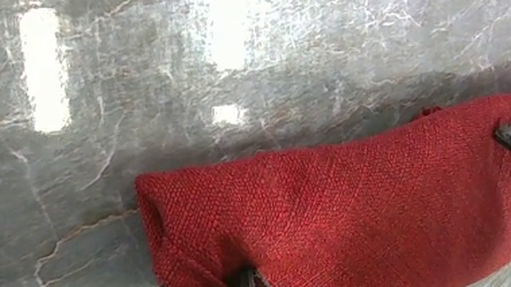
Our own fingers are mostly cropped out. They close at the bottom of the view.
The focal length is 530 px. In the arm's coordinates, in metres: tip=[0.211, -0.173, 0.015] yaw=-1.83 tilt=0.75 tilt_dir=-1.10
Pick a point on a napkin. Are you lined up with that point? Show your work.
Napkin: at (374, 216)
Where the gripper would land if lowered straight down: (213, 282)
Offset right in the picture ~ 0.048 m
Offset up in the picture ~ 0.013 m
Picture right, in the arm's axes = (cos(yaw), sin(yaw)) = (cos(-1.83), sin(-1.83)) = (-0.256, -0.967)
Picture up, in the arm's axes = (-sin(yaw), cos(yaw)) = (0.967, -0.256)
Move = offset right * picture right + offset up * picture up = 0.048 * (-0.256, -0.967) + 0.013 * (0.967, -0.256) = (0.000, -0.050) m
Target = tip + move = (0.211, -0.173) + (0.000, -0.050) = (0.211, -0.223) m
Length of the move = sqrt(0.000**2 + (-0.050)**2) = 0.050 m
Lined up (within 0.02 m)? 0.050 >= 0.02, so no
